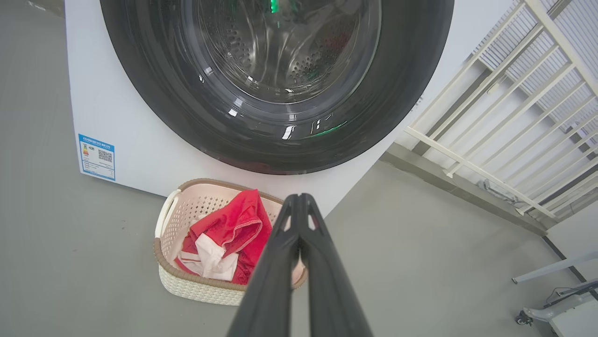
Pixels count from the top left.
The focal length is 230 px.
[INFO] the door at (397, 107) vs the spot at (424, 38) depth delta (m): 0.07
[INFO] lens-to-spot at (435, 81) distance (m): 0.39
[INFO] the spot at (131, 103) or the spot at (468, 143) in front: spot at (131, 103)
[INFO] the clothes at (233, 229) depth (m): 0.44
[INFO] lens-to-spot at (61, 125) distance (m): 0.51
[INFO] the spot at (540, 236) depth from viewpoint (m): 2.09
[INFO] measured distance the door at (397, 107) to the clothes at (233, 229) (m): 0.37
